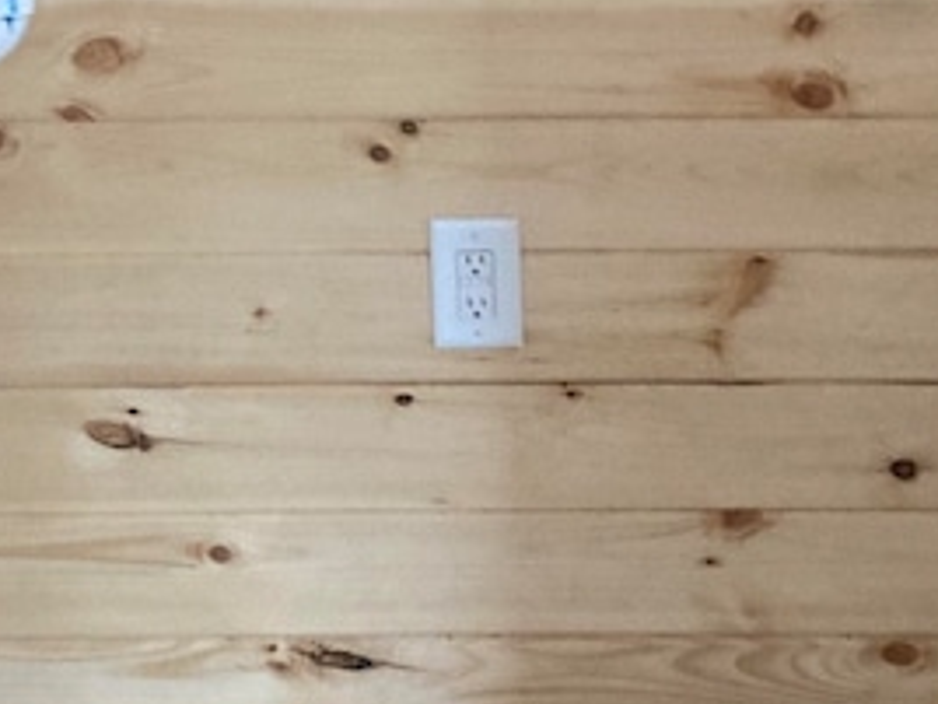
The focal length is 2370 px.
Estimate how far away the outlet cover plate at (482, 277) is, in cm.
214.8
